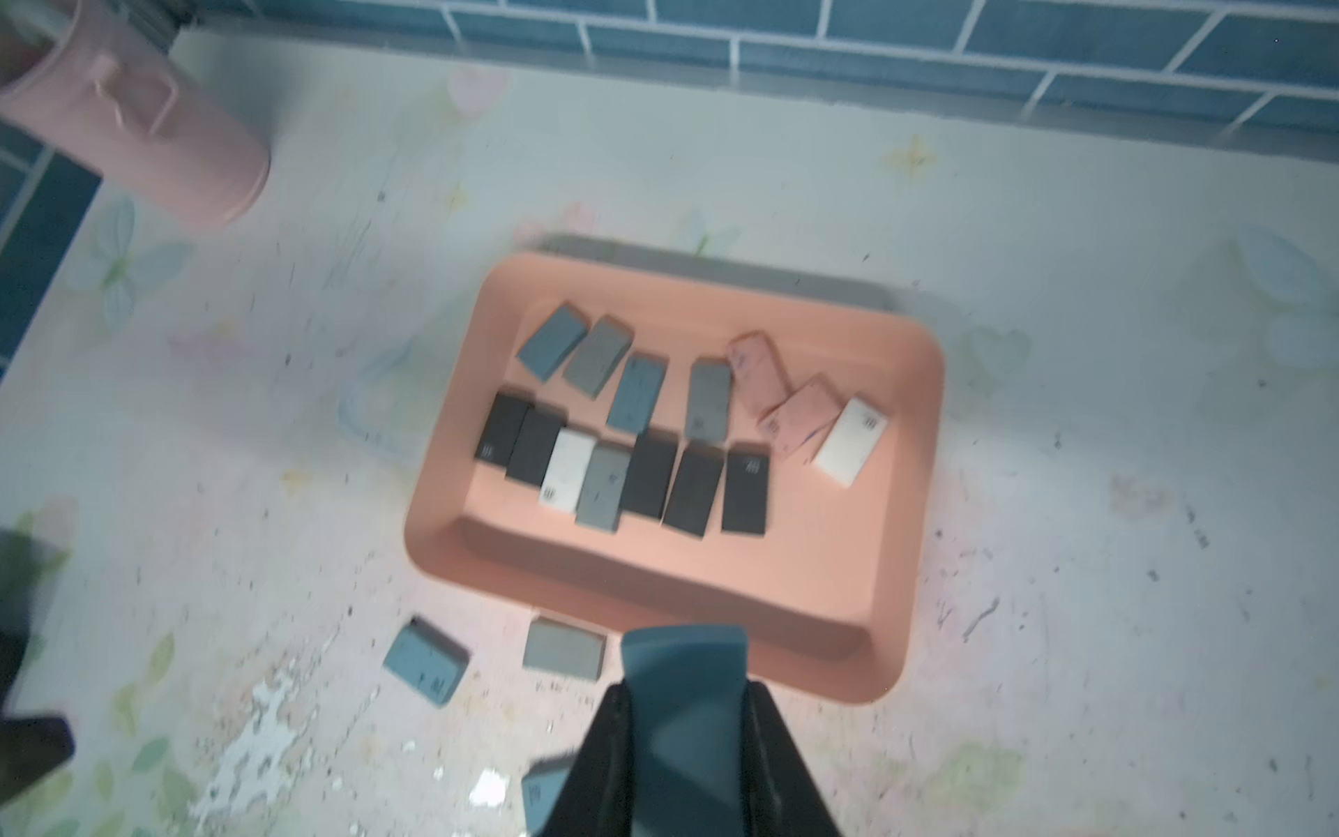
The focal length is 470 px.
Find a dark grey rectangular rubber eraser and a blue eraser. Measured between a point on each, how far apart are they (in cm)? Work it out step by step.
Dark grey rectangular rubber eraser: at (690, 503), depth ~ 27.6 cm
Blue eraser: at (551, 344), depth ~ 31.0 cm
Difference across the image ~ 13.0 cm
Depth difference = 31.0 - 27.6 = 3.4 cm
Distance = sqrt(difference across the image**2 + depth difference**2) = sqrt(13.0**2 + 3.4**2) = 13.4 cm
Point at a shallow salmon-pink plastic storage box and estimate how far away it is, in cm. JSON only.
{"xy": [816, 585], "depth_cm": 27.0}
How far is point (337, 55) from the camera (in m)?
0.410
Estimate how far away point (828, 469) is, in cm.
27.5
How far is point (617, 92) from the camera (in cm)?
36.8
